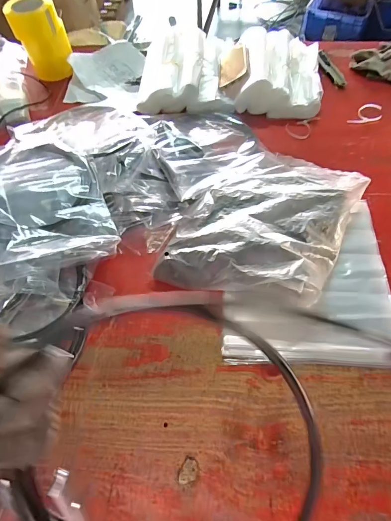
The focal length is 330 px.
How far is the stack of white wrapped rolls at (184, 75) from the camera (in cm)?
86.8
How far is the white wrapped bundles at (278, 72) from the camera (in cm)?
83.1
